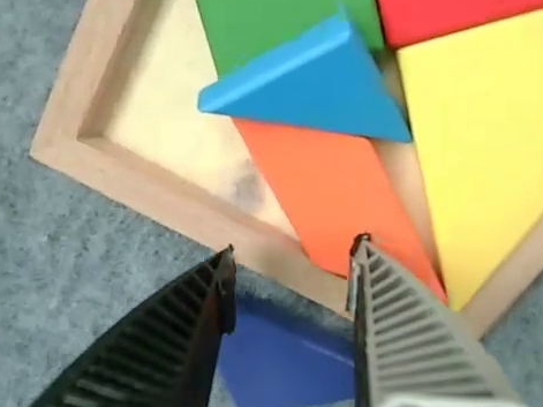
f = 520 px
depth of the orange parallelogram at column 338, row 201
4.7 inches.
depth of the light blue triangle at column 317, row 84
3.9 inches.
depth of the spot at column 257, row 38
4.1 inches.
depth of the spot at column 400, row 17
4.0 inches.
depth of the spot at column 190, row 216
4.9 inches.
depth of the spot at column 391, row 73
4.4 inches.
